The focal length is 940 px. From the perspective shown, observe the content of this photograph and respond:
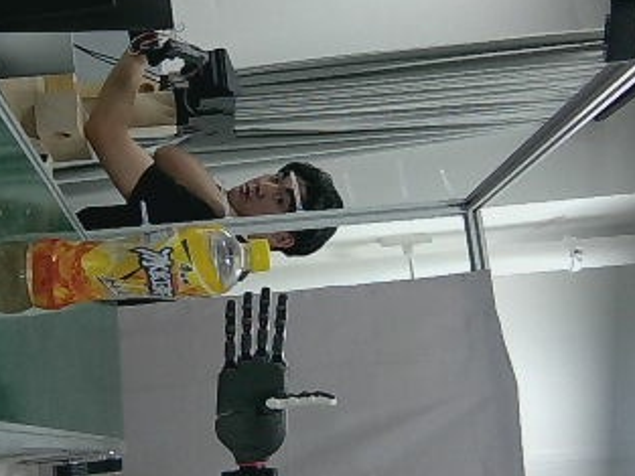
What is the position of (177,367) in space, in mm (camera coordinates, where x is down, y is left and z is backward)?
(264, 284, -1887)

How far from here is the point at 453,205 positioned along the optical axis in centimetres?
197.3

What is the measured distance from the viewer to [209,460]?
6.061 feet

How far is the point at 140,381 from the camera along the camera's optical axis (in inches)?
73.73

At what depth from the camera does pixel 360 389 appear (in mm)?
1930

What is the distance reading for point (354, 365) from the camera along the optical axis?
1.94 meters

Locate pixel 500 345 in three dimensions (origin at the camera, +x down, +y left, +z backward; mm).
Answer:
(219, -370, -1967)

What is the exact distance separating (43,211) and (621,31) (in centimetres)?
62.1

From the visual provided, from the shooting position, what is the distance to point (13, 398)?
0.73 m

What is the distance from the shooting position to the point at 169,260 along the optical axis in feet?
2.88

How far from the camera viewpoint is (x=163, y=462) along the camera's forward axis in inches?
72.38

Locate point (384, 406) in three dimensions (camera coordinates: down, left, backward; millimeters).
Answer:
(340, -133, -1924)

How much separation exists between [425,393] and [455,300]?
0.21 metres

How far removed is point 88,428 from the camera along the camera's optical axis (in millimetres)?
1135
